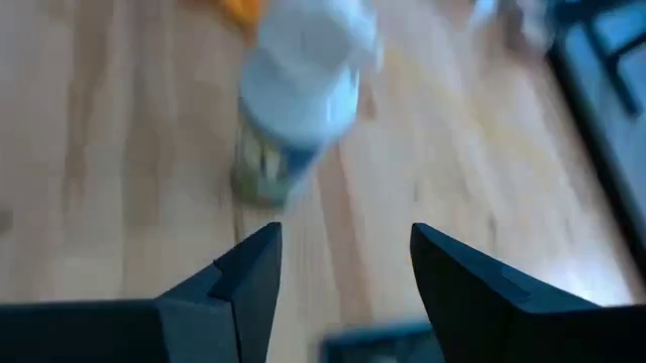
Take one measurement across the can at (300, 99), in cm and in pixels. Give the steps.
True span ~ 6.8 cm
Endpoints: (241, 79), (354, 118)
Span in pixels = sqrt((354 - 241)**2 + (118 - 79)**2) = 120 px
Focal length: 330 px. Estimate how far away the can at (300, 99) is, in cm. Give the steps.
Distance = focal length * true span / span in pixels = 330 * 6.8 / 120 = 18.7 cm
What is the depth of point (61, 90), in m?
0.295
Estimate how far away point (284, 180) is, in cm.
25.0
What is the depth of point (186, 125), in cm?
31.6
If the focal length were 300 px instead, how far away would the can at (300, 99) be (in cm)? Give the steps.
Distance = focal length * true span / span in pixels = 300 * 6.8 / 120 = 17.0 cm
